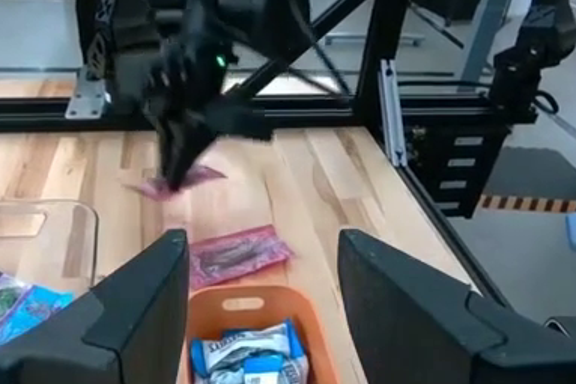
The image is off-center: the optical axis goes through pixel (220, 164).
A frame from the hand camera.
- In inches, what is the displacement from the camera's optical center to the red candy packet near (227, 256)? Use the axes x right, y down, z forward.
= (0.3, 3.7, 19.3)
